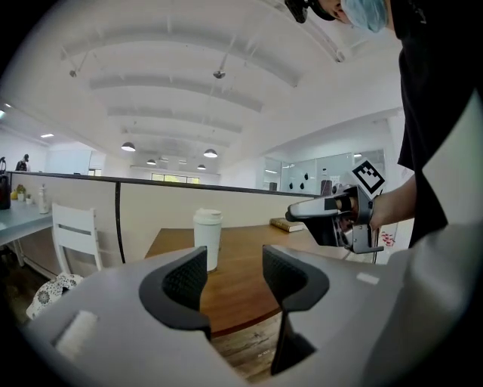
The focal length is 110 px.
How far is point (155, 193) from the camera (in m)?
0.578
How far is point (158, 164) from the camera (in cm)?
495.8
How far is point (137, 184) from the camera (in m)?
0.527
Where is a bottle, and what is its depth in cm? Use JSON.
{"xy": [207, 239], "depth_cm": 29.5}
